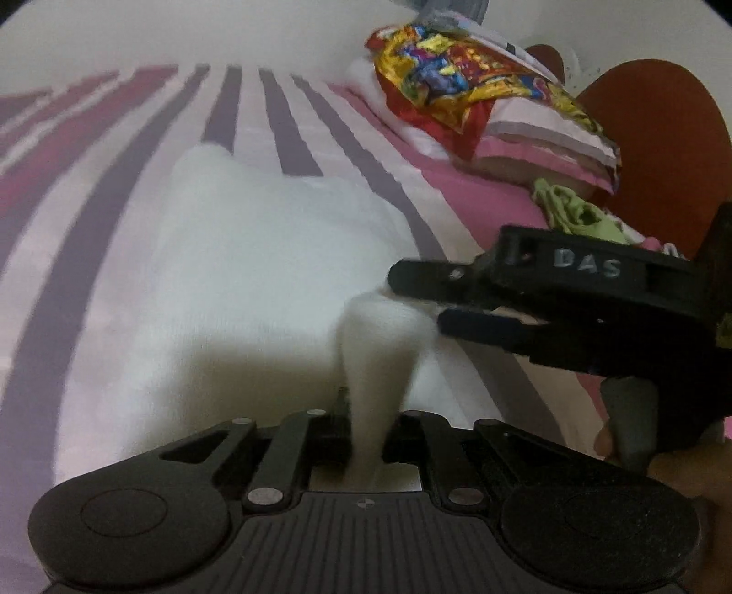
- pixel column 422, row 33 depth estimate: 63.0 cm
- estimated 3D distance, pixel column 369, row 55 to pixel column 422, row 33: 22.7 cm
- distance from camera to pixel column 369, row 55: 80.2 cm
- depth to pixel column 499, row 439: 8.3 cm
- pixel column 466, row 414 depth estimate: 20.3 cm
- pixel column 431, row 543 depth value: 4.8 cm
- direct distance pixel column 431, row 543–pixel column 351, row 80: 110.3 cm
